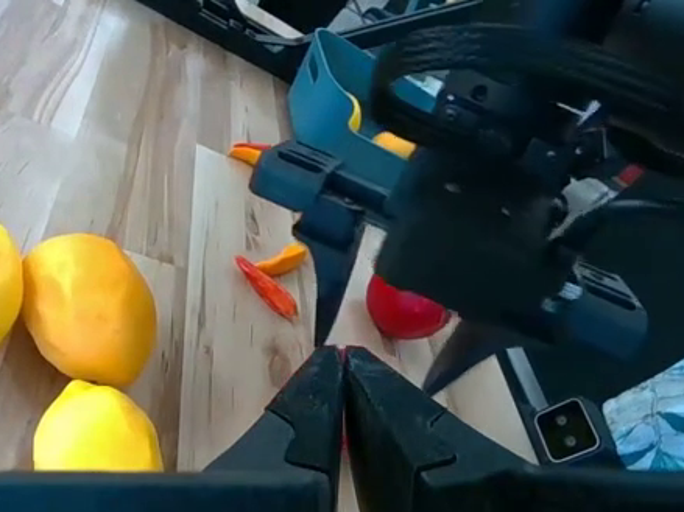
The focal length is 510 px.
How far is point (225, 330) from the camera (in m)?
0.317
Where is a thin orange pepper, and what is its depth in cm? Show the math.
Location: (270, 290)
Opposite edges: (236, 257), (295, 316)
Size in pixels = √((295 − 236)² + (316 − 257)²) = 83 px
Physical size ≈ 5.9 cm
Depth = focal length × physical size ÷ size in pixels = 510 × 5.9 ÷ 83 = 36.3 cm
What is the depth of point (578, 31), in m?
0.177
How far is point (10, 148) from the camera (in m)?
0.309
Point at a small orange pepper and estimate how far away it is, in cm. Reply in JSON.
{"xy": [284, 263], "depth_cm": 37.5}
